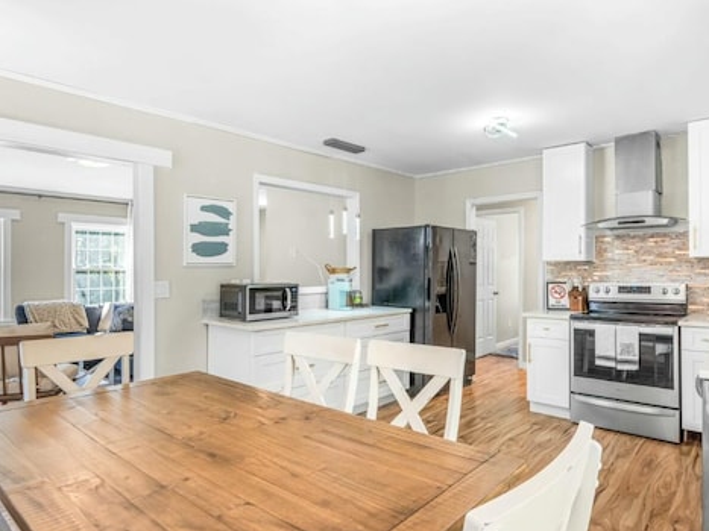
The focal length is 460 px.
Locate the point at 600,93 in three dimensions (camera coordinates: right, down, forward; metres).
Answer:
(1.60, -1.11, 3.02)

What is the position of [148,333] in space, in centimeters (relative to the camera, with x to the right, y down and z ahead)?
(-144, 48, 325)

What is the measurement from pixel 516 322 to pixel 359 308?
379cm

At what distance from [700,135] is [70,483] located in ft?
14.2

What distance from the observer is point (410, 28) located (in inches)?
88.6

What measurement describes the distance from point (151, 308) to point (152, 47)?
1684mm

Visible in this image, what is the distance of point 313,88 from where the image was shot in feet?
9.80

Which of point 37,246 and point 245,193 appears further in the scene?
point 37,246

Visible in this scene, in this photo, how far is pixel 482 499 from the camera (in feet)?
3.00

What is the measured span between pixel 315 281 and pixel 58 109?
3.55 metres

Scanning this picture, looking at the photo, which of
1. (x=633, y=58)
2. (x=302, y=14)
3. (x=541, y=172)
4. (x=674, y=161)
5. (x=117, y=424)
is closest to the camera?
(x=117, y=424)

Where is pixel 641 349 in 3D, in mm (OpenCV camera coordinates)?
(2076, 613, 3275)

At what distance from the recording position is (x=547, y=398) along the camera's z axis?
378 cm

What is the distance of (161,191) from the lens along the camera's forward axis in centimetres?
339

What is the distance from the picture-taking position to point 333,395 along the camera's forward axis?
12.0ft

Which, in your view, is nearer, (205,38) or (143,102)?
(205,38)

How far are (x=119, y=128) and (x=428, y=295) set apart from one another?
113 inches

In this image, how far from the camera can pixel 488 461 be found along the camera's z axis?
109cm

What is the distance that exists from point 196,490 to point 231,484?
71 millimetres

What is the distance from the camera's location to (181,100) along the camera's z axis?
10.6ft

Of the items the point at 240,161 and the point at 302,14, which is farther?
the point at 240,161

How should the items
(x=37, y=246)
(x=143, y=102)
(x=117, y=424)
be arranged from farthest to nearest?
(x=37, y=246) → (x=143, y=102) → (x=117, y=424)

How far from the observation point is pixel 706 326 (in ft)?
10.0
